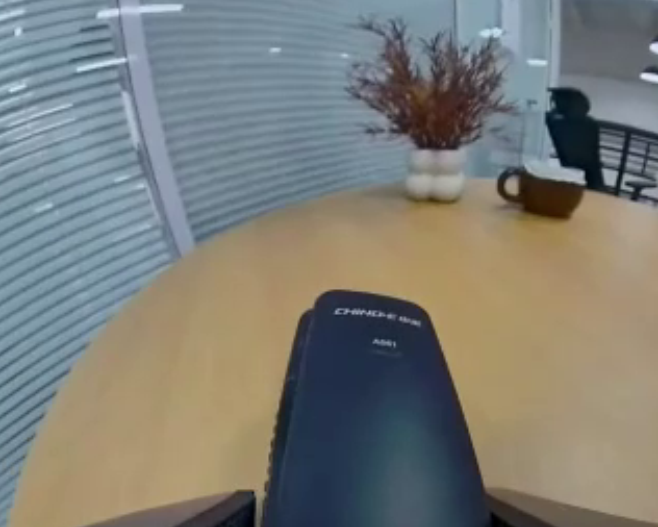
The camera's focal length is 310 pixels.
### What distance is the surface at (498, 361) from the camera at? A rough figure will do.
16 centimeters

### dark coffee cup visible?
Yes

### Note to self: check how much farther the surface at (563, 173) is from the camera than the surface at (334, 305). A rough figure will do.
27 centimeters

